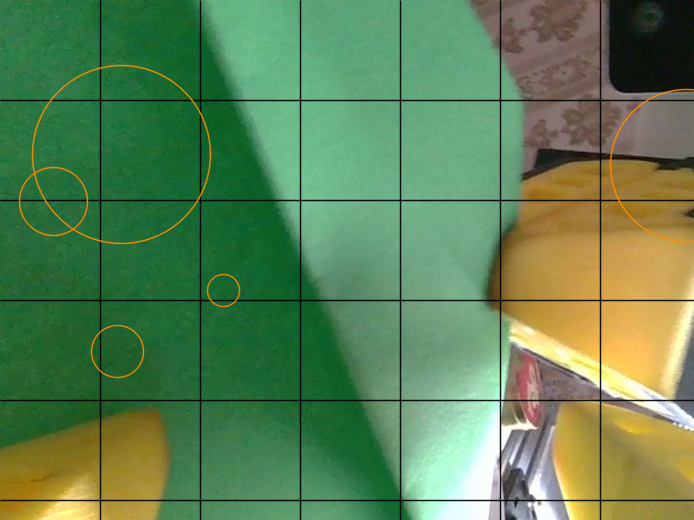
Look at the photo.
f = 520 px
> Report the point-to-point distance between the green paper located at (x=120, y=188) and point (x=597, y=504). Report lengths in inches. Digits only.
3.5
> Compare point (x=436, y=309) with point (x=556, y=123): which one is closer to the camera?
point (x=436, y=309)
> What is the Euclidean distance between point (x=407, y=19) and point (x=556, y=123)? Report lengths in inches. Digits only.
26.2
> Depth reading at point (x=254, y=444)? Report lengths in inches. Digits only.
3.7
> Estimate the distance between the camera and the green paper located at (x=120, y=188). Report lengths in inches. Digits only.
3.4
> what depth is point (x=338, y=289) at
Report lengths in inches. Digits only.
3.1
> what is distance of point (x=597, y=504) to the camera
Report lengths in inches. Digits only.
3.1
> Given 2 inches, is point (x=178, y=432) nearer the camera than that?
no
